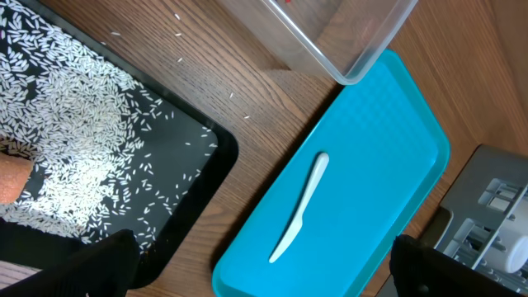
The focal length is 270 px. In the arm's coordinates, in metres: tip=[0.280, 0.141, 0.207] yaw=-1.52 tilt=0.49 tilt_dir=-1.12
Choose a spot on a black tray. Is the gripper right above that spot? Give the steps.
Black tray: pixel (35, 248)
Where the gripper would land: (173, 131)
Offset right in the image: about -0.127 m
Offset up in the image: about -0.092 m
Image right, in the arm's axes = (cos(yaw), sin(yaw)) = (cos(-1.52), sin(-1.52)) = (0.051, -0.999)
Image up, in the arm's axes = (-sin(yaw), cos(yaw)) = (0.999, 0.051)
Move = offset right * image right + offset up * image up = -0.127 * (0.051, -0.999) + (-0.092) * (0.999, 0.051) = (-0.098, 0.122) m
Target = tip + move = (0.280, 0.141) + (-0.098, 0.122) = (0.182, 0.263) m
Length of the move = sqrt((-0.098)^2 + 0.122^2) = 0.156 m
Lined up (within 0.02 m)? 0.156 >= 0.02, so no
